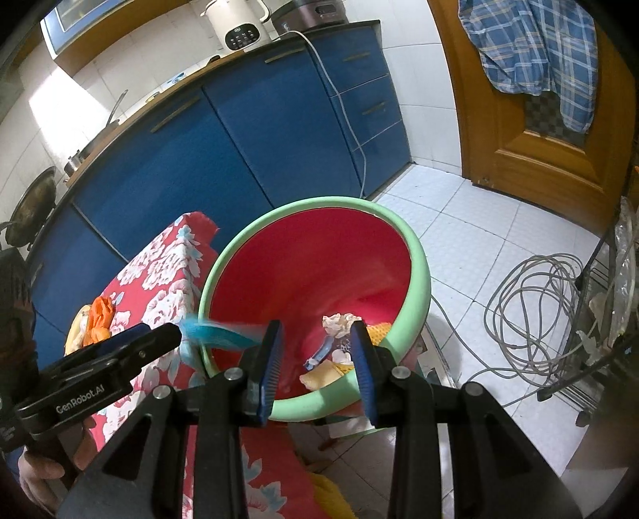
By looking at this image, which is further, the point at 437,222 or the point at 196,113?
the point at 437,222

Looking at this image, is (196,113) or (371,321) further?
(196,113)

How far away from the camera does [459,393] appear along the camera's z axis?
6.8 centimetres

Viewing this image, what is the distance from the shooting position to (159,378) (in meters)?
0.188

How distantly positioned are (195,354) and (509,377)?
704 mm

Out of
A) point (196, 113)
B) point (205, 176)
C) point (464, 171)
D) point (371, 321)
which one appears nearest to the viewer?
point (371, 321)

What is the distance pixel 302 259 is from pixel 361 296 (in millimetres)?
124

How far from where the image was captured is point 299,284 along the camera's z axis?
37.7cm

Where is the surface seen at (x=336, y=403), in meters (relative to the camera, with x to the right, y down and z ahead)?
(0.012, 0.086, 0.135)

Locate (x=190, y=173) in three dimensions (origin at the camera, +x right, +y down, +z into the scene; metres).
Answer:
(-0.351, -0.252, 0.576)

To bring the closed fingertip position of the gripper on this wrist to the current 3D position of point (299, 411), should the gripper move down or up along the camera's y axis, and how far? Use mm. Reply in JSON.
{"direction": "down", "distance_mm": 60}

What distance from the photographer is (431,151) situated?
1.021 m

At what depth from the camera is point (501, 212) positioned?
0.768 metres

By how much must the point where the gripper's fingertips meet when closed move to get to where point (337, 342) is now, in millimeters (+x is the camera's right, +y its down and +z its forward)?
(33, 96, 274)

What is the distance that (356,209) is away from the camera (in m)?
0.269

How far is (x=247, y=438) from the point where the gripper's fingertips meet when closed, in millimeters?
142

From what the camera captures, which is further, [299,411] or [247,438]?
[247,438]

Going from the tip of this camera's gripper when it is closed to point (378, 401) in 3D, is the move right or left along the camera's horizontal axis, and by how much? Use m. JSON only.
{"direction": "right", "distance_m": 0.019}

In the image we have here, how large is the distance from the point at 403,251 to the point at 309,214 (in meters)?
0.134

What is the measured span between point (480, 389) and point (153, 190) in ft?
2.374

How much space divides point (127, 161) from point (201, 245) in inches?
14.54

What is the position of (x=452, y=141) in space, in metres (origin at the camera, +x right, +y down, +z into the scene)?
(0.607, -0.555, 0.886)

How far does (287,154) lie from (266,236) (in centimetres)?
52.6

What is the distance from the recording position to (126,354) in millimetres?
105

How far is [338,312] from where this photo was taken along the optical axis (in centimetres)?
43.3

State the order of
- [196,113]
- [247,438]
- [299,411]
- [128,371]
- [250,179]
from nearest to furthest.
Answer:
[128,371], [299,411], [247,438], [196,113], [250,179]

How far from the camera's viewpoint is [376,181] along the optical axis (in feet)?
3.411
